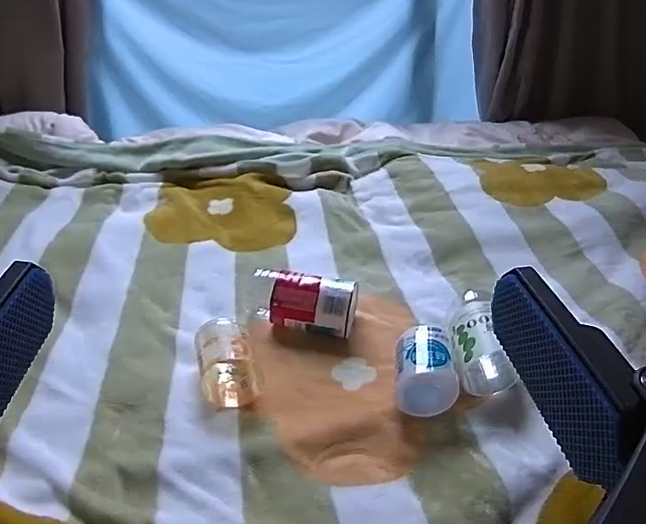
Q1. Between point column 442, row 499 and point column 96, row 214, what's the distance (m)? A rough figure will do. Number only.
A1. 0.66

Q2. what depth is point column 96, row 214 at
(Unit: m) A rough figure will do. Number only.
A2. 0.79

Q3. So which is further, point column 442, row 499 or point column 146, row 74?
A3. point column 146, row 74

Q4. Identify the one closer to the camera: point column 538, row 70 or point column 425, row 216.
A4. point column 425, row 216

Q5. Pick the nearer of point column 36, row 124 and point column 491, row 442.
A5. point column 491, row 442

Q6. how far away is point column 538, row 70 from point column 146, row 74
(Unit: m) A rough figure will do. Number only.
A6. 1.06

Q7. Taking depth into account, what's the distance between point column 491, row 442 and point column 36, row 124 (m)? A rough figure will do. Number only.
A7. 0.97

